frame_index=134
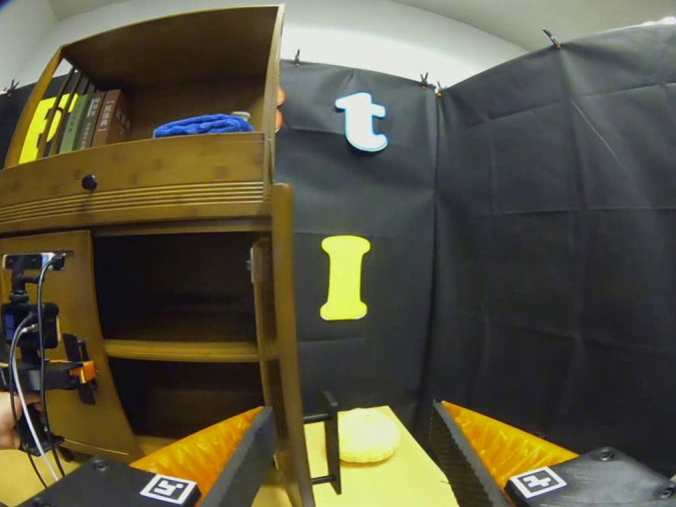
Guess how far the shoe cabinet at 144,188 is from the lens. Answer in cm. 40.0
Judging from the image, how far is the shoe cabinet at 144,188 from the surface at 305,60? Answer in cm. 97.6
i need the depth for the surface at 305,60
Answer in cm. 102.3
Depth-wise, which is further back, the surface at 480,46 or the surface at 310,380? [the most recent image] surface at 480,46
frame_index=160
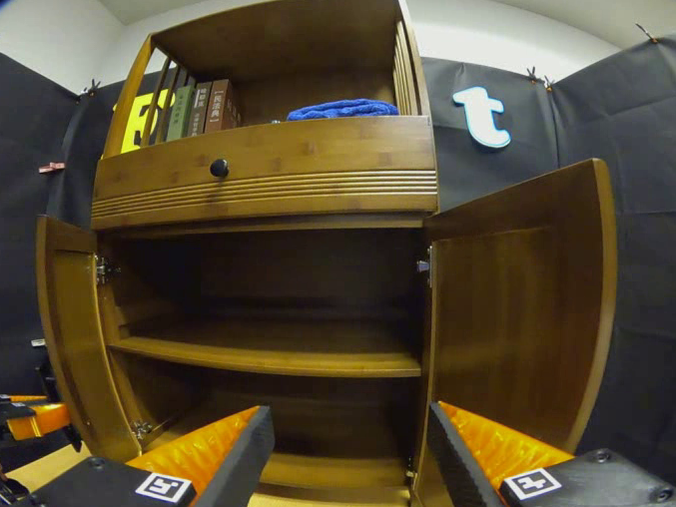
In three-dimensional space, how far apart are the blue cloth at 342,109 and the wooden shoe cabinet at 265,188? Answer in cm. 21.1
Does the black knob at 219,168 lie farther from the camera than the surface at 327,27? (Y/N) N
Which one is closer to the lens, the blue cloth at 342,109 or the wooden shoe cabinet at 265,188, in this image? wooden shoe cabinet
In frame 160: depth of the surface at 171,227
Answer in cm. 41.6
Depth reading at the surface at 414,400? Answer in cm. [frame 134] 113.6
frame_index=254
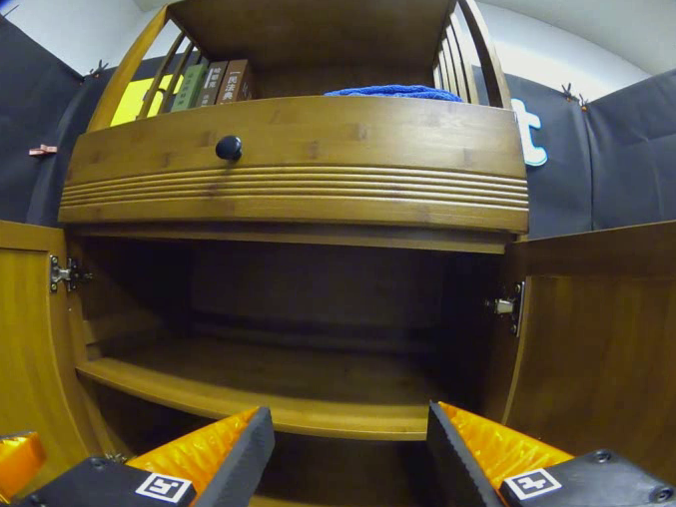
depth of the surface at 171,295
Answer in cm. 61.1
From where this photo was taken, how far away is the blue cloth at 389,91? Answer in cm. 36.4
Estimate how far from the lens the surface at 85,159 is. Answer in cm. 30.0
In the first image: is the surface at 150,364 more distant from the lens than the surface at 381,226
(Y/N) N
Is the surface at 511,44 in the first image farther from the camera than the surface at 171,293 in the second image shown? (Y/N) Y
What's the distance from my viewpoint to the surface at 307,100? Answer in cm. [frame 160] 77.3
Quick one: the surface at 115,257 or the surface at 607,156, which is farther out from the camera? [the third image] surface at 607,156
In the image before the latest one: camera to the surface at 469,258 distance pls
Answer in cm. 26.1
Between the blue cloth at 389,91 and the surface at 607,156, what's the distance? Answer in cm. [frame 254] 93.8
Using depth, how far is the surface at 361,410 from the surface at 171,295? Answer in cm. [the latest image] 48.4
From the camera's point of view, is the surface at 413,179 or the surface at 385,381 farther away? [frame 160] surface at 385,381
